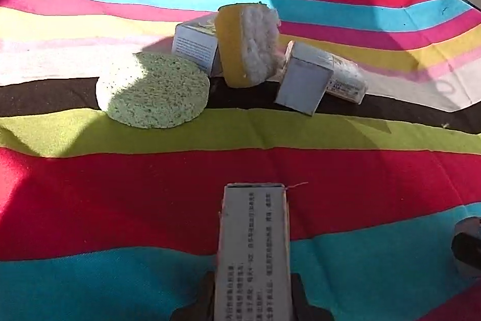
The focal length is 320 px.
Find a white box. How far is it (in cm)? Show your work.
Position in the image: (253, 279)
Edge pixels: (215, 282), (290, 283)
Apparent span = sqrt((290 - 215)**2 + (283 - 282)**2) = 75 px
True span ~ 2.5 cm
Distance = focal length * true span / apparent span = 320 * 2.5 / 75 = 10.7 cm
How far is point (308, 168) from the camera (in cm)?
19.9
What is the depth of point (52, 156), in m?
0.144
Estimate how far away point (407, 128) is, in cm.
27.4
